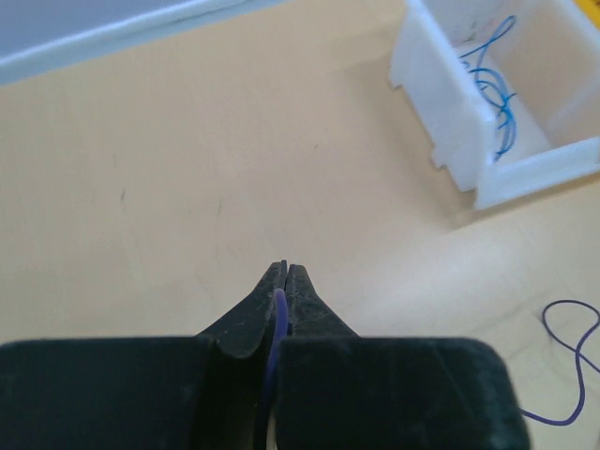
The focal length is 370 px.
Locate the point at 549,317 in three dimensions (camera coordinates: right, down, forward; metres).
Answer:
(0.180, 0.064, 0.265)

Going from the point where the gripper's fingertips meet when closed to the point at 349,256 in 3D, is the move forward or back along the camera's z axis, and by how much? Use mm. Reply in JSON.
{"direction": "forward", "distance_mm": 130}

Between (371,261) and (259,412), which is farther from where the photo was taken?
(371,261)

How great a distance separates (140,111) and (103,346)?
337 mm

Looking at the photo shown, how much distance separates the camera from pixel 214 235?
283 millimetres

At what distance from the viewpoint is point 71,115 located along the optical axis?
32.1 centimetres

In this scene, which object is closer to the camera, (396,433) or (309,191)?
(396,433)

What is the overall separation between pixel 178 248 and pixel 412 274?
0.584ft

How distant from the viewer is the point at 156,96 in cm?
33.1

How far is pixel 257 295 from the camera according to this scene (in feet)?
0.348

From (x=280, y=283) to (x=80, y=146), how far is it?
11.02 inches

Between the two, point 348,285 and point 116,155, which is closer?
point 348,285

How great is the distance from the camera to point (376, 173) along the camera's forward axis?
306 mm

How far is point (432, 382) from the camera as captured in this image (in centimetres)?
3.2

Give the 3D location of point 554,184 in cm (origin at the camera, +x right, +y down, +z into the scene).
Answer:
(19.1, -3.5, 27.5)

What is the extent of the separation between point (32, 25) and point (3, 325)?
27.6 centimetres

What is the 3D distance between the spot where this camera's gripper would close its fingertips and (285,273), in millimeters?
20

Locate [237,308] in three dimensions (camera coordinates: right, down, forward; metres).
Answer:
(-0.017, 0.021, 0.096)

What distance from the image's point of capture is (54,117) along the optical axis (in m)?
0.320

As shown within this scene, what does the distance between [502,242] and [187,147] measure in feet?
0.879

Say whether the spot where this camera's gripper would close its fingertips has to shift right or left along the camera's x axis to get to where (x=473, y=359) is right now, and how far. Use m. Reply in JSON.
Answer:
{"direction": "right", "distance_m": 0.021}

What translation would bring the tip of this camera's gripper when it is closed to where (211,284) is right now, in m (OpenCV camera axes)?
(-0.061, 0.024, 0.120)

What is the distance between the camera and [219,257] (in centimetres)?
27.7

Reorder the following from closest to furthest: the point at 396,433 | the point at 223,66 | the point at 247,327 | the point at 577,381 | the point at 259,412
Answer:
1. the point at 396,433
2. the point at 259,412
3. the point at 247,327
4. the point at 577,381
5. the point at 223,66

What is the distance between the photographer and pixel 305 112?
0.327 meters

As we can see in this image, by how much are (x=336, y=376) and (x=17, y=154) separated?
375mm

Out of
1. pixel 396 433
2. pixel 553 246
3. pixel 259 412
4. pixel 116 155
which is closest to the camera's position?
pixel 396 433
